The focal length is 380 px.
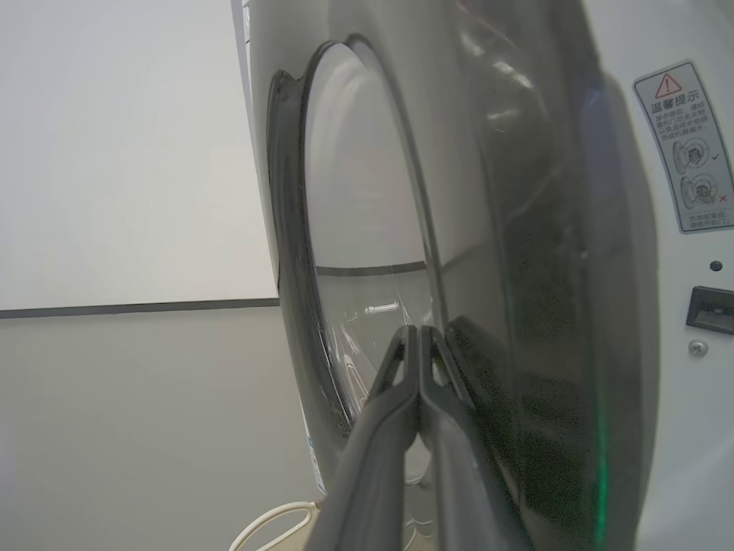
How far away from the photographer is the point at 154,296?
144.3 centimetres

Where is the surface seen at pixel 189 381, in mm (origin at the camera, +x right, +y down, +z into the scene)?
(-448, 271, 1002)

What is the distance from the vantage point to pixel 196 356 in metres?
1.139

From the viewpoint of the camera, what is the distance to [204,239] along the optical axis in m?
1.404

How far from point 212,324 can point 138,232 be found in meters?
0.415

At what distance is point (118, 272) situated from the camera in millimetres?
1400

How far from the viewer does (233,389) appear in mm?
951

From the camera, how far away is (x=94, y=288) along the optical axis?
4.590 ft

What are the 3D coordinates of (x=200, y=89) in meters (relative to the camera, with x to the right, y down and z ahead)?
(-0.529, -0.595, 1.242)

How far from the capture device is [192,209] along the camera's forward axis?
54.09 inches

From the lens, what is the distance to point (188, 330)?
1.312 meters
